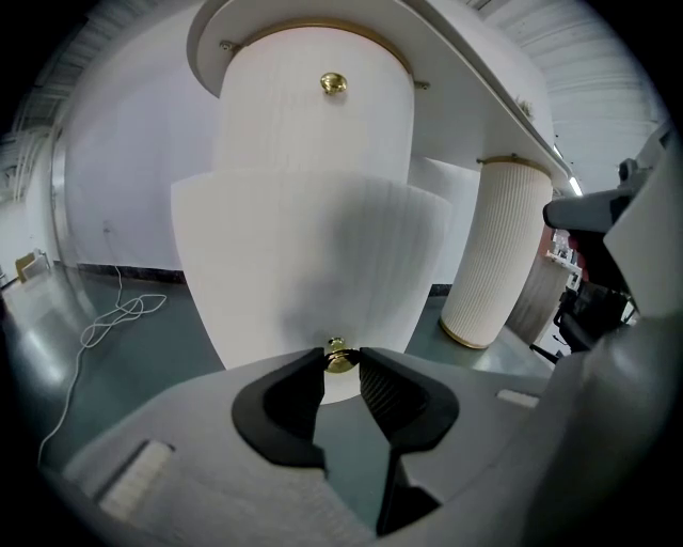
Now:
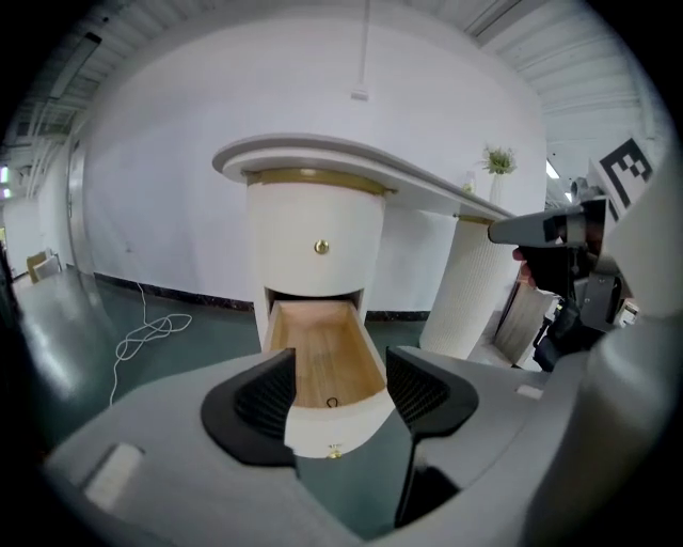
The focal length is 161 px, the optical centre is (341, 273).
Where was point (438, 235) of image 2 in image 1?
[455, 194]
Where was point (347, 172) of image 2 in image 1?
[368, 26]
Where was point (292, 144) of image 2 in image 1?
out of view
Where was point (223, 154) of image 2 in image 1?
moved
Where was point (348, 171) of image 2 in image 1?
[370, 22]
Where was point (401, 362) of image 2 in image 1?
on the gripper
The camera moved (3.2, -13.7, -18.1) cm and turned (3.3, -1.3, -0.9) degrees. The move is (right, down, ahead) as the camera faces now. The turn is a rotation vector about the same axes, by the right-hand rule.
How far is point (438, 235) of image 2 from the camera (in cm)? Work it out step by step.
In image 1: (455, 194)
Lens distortion: too large to triangulate
Estimated depth ≈ 88.3 cm
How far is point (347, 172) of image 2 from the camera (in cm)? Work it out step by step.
In image 1: (368, 26)
Lens distortion: too large to triangulate
Estimated depth ≈ 27.0 cm
